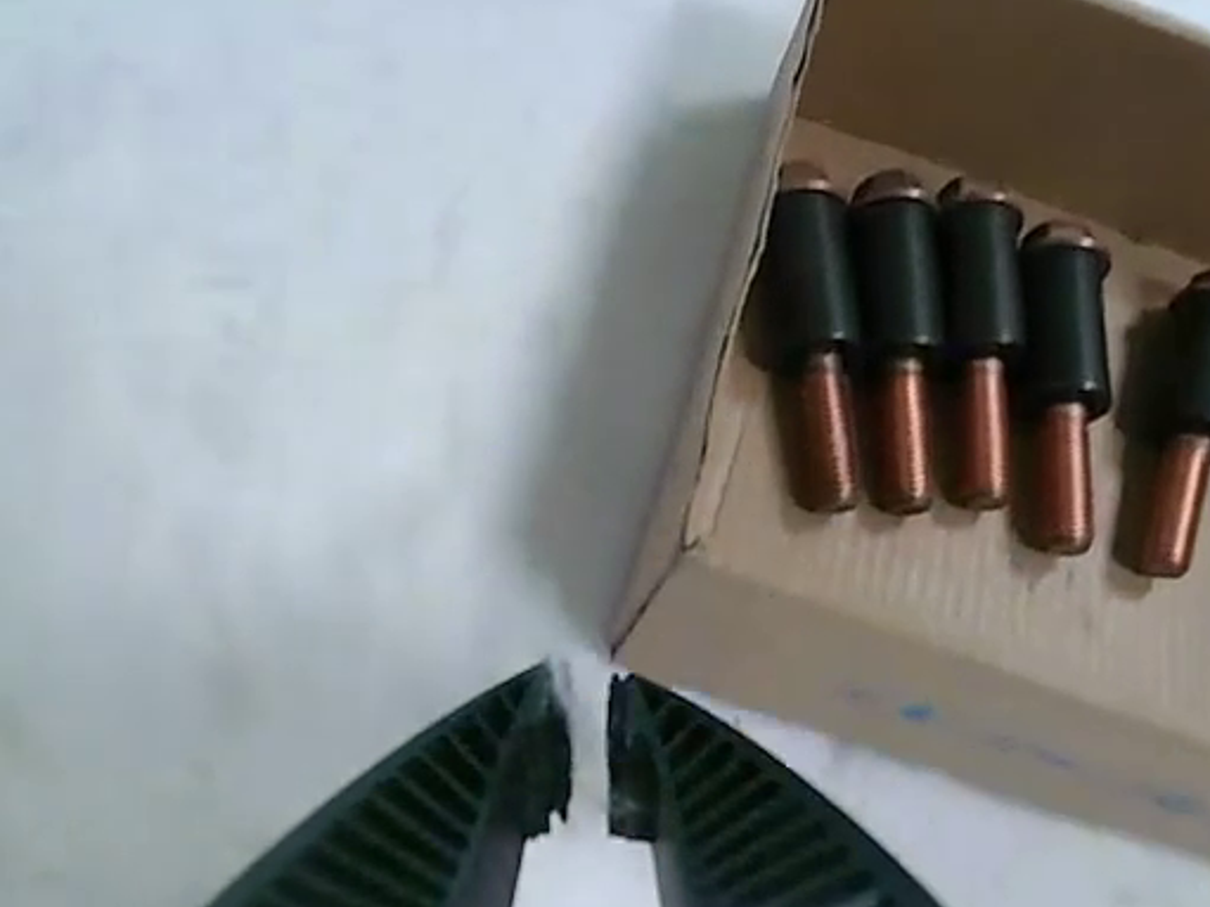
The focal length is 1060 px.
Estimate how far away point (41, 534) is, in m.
0.187
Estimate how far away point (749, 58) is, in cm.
26.9
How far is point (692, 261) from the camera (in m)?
0.241
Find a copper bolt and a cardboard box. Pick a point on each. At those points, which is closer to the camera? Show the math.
Copper bolt: at (1180, 491), depth ~ 23.5 cm
Cardboard box: at (983, 687), depth ~ 17.2 cm
Comparison: 17.2 < 23.5
Closer to the camera: cardboard box
